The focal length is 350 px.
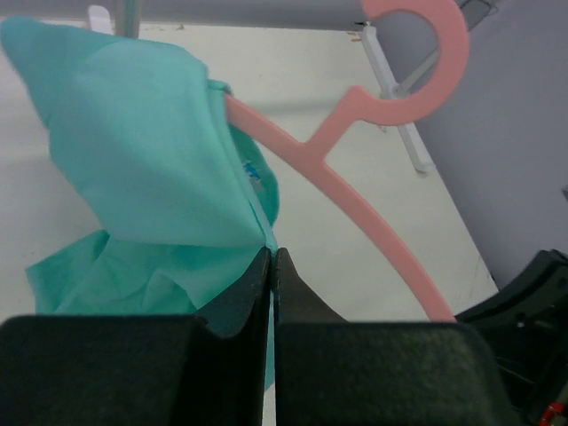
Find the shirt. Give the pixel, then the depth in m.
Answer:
(152, 151), 0.184 m

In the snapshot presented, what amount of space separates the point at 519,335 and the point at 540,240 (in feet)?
1.786

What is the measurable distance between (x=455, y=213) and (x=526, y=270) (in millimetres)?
509

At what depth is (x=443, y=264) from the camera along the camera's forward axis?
2.146 feet

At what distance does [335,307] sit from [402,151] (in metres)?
0.376

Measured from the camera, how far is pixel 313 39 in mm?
739

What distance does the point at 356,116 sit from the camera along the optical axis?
0.215m

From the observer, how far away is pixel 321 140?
0.735 ft

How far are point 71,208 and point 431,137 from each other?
2.387 ft

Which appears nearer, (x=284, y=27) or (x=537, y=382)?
(x=537, y=382)

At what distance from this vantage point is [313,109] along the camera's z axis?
0.663 meters

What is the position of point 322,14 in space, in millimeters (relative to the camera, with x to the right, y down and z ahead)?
(73, -447, 763)

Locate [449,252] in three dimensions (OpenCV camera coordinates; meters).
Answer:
(0.312, 0.072, 0.673)

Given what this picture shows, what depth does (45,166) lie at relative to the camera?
1.432ft

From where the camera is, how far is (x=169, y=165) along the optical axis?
18.4 cm

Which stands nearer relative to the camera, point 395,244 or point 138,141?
point 138,141

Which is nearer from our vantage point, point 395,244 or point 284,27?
point 395,244

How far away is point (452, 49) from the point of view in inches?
7.54
